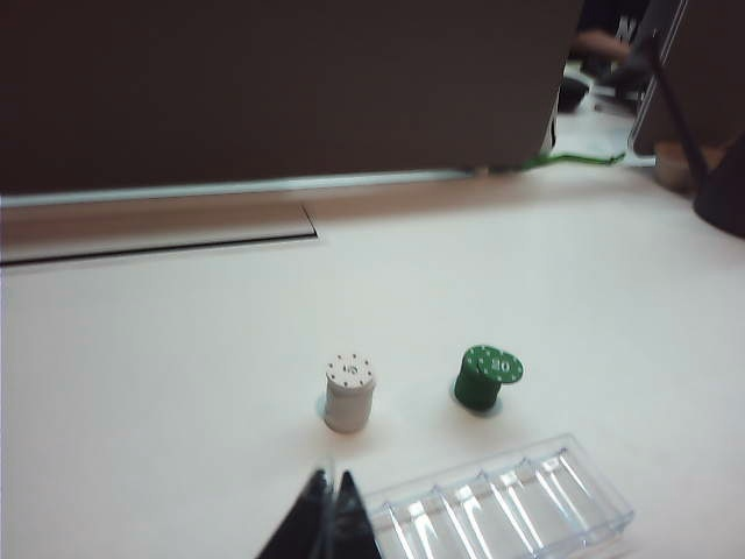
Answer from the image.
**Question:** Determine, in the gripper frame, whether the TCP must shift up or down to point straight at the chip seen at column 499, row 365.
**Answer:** down

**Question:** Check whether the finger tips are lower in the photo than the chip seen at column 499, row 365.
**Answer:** yes

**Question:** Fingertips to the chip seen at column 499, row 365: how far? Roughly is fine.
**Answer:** 371 mm

